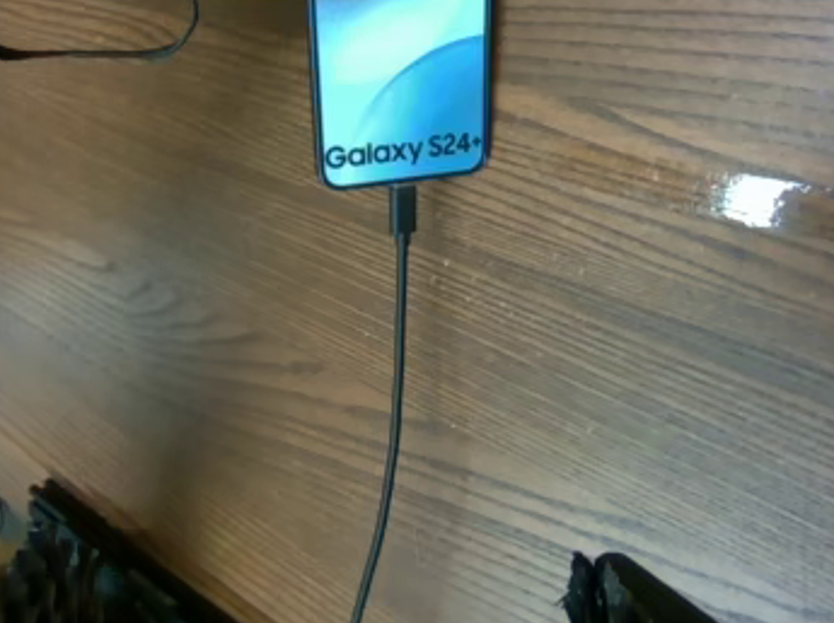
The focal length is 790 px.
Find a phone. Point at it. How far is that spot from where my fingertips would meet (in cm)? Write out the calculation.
Where the fingertips would meet: pixel (346, 590), depth ≈ 9.5 cm
Phone: pixel (400, 20), depth ≈ 31.1 cm
Ahead = object depth - fingertip depth = 31.1 - 9.5 = 21.6 cm
Right of the fingertips ≈ 2.1 cm
Down from the fingertips ≈ -14.7 cm
Total distance = √(ahead² + right² + down²) = √(21.6² + 2.1² + (-14.7)²) = 26.2 cm
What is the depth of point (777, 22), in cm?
27.0
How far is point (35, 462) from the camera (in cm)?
63.2
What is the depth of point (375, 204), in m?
0.386
